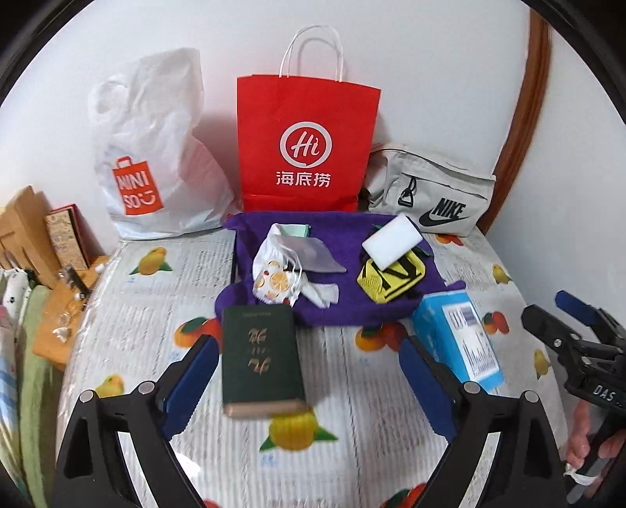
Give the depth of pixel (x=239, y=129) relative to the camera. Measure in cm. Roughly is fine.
Looks like 33 cm.
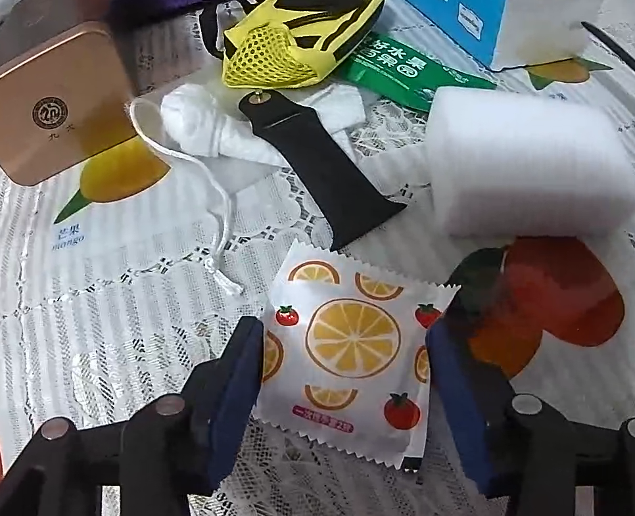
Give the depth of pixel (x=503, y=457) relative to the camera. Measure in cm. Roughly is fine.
Looks like 6 cm.
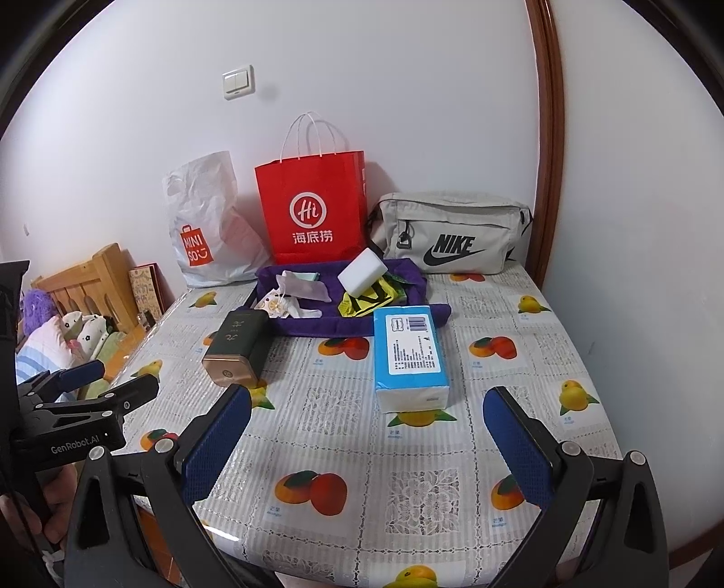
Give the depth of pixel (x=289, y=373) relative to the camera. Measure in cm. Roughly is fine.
Looks like 41 cm.
